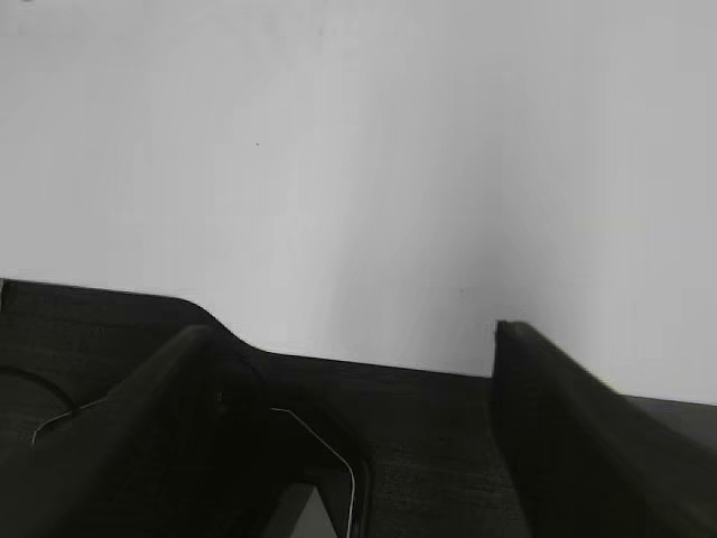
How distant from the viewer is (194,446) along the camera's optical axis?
10.6 cm

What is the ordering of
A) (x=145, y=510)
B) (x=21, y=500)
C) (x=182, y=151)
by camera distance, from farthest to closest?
1. (x=182, y=151)
2. (x=145, y=510)
3. (x=21, y=500)

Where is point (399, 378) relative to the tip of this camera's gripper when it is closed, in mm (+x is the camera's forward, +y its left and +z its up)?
(187, -23, -47)

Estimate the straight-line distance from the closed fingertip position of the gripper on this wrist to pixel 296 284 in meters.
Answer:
0.19

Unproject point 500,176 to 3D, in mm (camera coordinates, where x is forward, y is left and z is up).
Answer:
(311, -79, 41)

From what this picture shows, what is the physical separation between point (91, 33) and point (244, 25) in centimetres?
9.6

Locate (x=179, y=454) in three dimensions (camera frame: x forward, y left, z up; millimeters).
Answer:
(99, 33, -37)

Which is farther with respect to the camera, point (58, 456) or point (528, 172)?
point (528, 172)

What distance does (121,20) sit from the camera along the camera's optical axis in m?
0.34

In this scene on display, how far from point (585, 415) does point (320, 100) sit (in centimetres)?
27.5

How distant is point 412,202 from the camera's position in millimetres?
311

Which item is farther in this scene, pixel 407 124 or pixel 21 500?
pixel 407 124

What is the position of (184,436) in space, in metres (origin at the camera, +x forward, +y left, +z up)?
(0.101, 0.032, -0.034)

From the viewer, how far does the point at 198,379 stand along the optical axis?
10.8 centimetres

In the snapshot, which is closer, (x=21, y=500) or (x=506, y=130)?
(x=21, y=500)

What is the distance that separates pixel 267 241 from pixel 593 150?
0.626 ft

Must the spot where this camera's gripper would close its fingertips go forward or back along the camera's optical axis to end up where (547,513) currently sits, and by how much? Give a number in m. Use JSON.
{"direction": "back", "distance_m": 0.027}

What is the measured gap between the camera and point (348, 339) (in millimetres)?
298

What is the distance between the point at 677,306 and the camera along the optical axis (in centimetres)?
29.2

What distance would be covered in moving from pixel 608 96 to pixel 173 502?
0.31m

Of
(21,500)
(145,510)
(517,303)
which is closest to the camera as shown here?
(21,500)

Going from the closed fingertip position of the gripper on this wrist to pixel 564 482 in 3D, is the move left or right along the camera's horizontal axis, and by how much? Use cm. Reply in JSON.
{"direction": "right", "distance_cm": 3.3}

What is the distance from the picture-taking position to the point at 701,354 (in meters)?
0.29

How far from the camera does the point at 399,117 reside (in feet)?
1.05

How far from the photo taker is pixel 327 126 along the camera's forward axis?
1.059 feet

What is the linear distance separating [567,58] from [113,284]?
29.0cm

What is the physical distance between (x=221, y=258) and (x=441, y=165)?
0.447 feet
